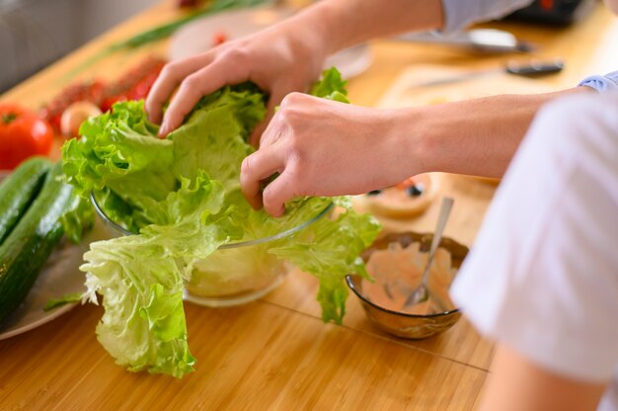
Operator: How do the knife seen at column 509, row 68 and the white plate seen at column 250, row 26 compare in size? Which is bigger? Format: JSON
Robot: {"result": "white plate"}
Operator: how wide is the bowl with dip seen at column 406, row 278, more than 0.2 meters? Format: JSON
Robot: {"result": false}
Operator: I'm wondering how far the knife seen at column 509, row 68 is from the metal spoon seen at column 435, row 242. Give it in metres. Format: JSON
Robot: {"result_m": 0.476}
